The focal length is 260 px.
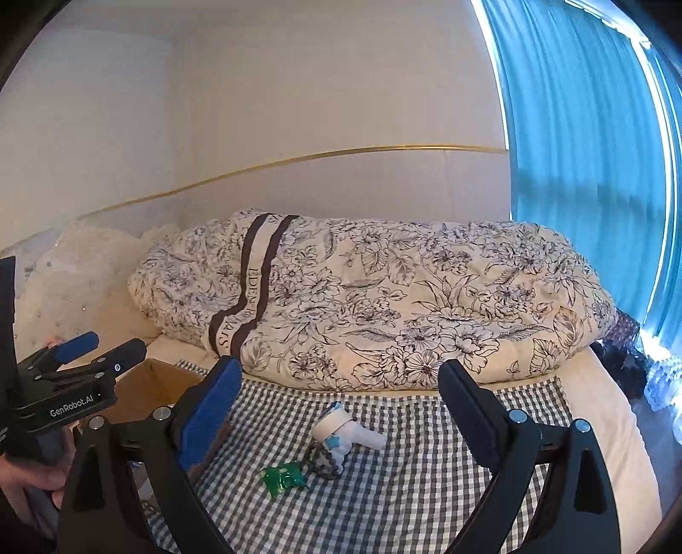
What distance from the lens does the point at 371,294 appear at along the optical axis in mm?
720

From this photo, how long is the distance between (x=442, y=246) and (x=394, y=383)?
0.419 metres

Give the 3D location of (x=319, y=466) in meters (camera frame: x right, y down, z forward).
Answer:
(-0.037, 0.321, 0.390)

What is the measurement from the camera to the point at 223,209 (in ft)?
4.571

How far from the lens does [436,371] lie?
495 mm

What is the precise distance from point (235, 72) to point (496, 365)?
181.1 cm

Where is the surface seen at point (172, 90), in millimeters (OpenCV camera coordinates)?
(-1199, -1402, 1185)

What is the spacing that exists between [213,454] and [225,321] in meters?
0.363

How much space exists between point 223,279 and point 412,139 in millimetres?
995

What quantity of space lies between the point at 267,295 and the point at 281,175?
28.72 inches

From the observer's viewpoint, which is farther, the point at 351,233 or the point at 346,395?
the point at 351,233

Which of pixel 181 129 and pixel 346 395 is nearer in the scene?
pixel 346 395

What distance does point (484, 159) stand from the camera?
0.966 metres

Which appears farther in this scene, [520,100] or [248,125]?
[248,125]

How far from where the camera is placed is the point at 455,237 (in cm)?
74.0

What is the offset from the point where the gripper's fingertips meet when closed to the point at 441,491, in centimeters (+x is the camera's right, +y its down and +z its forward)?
(15.7, 28.7, 16.8)

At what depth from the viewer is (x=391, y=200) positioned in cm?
115.3

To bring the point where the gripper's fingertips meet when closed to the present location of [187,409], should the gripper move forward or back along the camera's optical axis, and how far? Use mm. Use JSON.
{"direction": "back", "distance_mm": 55}

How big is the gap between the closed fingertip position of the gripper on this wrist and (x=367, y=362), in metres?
0.431

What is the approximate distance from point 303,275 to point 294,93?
983mm

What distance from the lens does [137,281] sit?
80.3 cm

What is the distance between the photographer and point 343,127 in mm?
1085

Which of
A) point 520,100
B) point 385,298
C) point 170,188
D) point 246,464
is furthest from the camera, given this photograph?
point 170,188

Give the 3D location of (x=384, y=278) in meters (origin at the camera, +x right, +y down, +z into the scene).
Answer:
(0.126, -0.021, 0.745)

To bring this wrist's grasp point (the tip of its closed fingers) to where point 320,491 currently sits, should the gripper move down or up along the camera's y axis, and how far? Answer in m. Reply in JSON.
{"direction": "down", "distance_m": 0.298}

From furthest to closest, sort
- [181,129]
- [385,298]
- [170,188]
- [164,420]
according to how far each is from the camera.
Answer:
[170,188], [181,129], [385,298], [164,420]

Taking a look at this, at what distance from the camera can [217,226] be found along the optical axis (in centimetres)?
96.5
